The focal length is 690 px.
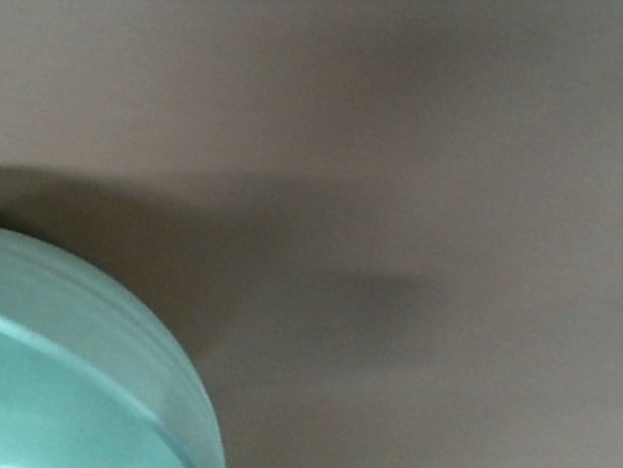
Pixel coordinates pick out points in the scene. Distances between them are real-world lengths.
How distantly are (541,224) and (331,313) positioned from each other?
0.192 ft

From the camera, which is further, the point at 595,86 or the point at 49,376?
the point at 49,376

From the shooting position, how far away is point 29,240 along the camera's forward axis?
0.477 feet

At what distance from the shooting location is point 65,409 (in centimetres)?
19.0

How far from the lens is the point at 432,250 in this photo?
17.7 centimetres

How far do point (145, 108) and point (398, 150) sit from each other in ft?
0.193

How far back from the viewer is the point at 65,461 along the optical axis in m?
0.195

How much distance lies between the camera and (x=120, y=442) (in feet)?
0.631

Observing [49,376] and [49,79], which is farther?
[49,376]

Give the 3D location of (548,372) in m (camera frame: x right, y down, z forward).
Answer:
(0.068, 0.040, 0.200)

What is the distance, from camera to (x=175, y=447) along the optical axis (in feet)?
0.422

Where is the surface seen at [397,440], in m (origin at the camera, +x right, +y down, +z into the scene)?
(0.027, 0.065, 0.215)

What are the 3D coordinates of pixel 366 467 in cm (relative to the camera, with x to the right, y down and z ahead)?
(1.8, 7.6, 22.3)

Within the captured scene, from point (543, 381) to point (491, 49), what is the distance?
0.101 metres

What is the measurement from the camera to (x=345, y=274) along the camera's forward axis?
181 mm

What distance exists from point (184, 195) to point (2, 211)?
47 millimetres

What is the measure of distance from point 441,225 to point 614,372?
0.074 meters

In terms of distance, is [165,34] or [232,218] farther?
[232,218]

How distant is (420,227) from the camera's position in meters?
0.174

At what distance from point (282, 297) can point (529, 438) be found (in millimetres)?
94

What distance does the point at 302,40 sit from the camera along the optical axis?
148 mm
